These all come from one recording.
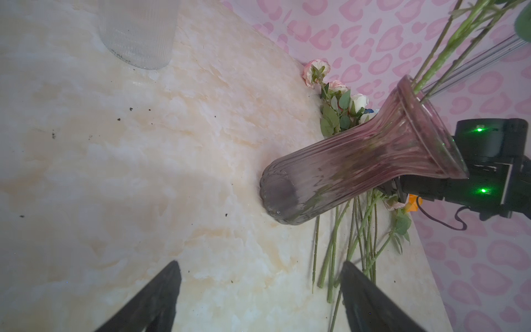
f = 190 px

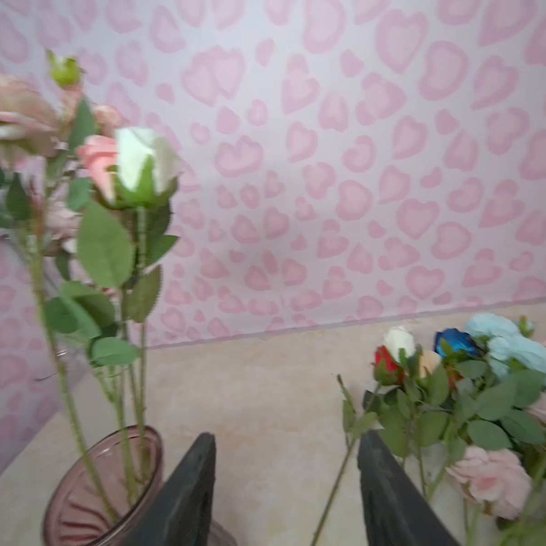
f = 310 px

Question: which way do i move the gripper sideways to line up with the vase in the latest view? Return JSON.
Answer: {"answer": "left"}

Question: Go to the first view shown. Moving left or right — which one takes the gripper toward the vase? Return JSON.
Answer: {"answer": "right"}

